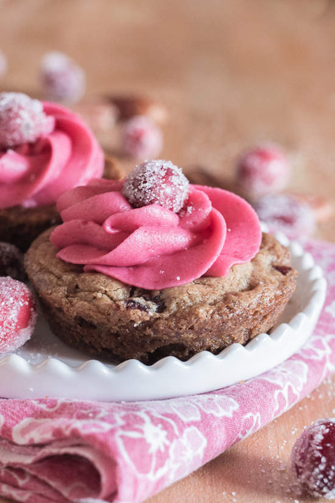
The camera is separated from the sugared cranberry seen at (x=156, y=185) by 0.21 m.
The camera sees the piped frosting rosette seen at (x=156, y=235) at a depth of 0.21 m.
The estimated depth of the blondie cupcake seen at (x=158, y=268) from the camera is 0.21 m.
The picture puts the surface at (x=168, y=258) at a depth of 0.22 m.
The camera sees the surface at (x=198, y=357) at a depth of 0.21 m.
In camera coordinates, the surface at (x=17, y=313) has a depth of 0.21 m.
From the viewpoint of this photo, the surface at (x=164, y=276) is 0.21 m away.
